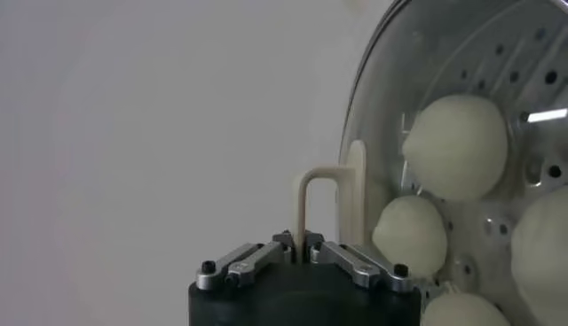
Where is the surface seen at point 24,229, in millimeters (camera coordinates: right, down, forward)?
(-428, 102, 478)

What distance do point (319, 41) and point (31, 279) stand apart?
63.1 centimetres

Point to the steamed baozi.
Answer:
(454, 145)

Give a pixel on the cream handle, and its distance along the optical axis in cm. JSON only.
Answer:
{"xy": [321, 203], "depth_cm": 52.8}

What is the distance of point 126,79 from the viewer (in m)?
0.489

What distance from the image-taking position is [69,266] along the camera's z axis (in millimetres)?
485

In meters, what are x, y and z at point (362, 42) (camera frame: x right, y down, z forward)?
(0.141, -0.224, 0.523)

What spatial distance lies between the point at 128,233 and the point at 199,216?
0.399ft

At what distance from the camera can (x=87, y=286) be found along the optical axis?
1.604 feet

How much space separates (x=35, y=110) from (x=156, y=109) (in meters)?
0.192

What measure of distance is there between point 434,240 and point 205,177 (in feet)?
1.193

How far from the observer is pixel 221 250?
511 mm

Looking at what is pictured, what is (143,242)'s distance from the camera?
497 millimetres

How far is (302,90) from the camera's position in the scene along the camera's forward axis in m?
0.517

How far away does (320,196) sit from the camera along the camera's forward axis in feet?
1.731

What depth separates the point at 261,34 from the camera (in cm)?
50.8
